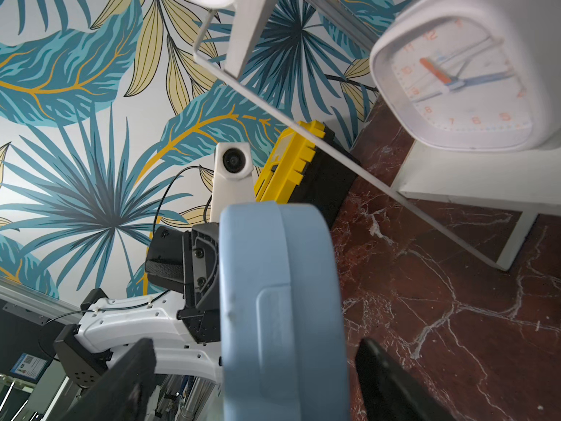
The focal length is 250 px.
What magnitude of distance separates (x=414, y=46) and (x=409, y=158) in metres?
0.098

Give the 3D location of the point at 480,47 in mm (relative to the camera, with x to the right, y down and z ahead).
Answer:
(98, -75, 133)

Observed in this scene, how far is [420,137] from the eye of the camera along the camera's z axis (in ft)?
0.656

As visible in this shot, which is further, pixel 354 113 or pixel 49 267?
pixel 354 113

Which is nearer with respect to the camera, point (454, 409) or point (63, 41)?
point (454, 409)

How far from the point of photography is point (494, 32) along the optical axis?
11.4cm

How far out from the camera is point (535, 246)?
27.6 cm

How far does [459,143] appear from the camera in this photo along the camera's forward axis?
0.185 meters

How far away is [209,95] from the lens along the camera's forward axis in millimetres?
630

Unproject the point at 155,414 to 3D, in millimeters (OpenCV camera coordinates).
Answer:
(-554, 842, 1031)

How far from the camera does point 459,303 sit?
0.306 meters

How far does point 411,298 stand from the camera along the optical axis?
356mm

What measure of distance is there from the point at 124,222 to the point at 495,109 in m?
0.707

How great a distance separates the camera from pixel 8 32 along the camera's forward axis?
0.476 m

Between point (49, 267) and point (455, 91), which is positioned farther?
point (49, 267)

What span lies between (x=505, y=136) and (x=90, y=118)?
0.730 meters

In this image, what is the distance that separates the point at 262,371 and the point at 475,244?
1.126 ft

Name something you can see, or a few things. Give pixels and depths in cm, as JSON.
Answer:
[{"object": "white rounded-square clock", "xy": [458, 77], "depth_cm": 15.3}]
